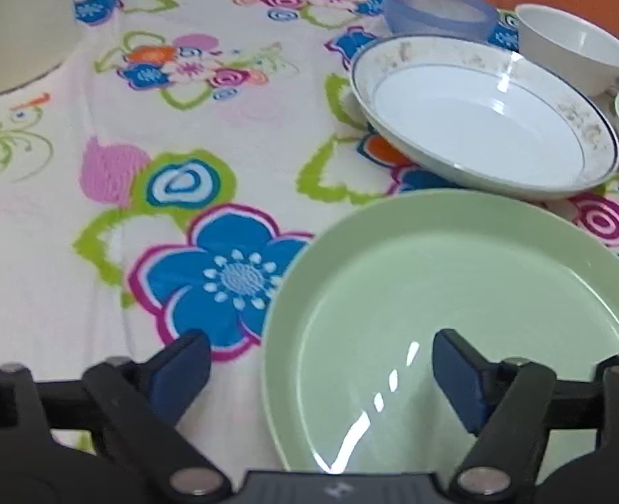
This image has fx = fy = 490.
[request] Depth order question: does the spot at 4,215 come after the spot at 436,414 going away from the camera?
[a] Yes
[b] No
[reply] a
[request] what is distance of the spot at 377,269 to the camera
[a] 382 mm
[b] 193 mm
[c] 271 mm
[reply] b
[request] How do the spot at 437,72 and the spot at 488,283 compare, which is closer to the camera?
[a] the spot at 488,283
[b] the spot at 437,72
[reply] a
[request] how about the spot at 26,175, is it farther than 340 mm from the camera
[a] Yes
[b] No
[reply] b
[request] dist the spot at 377,269 to the spot at 4,215?
[a] 184 mm
[b] 343 mm
[reply] a
[request] Could you tell me how far apart the spot at 26,175 and the spot at 488,283 really are?
[a] 410 mm
[b] 238 mm
[c] 705 mm
[reply] b
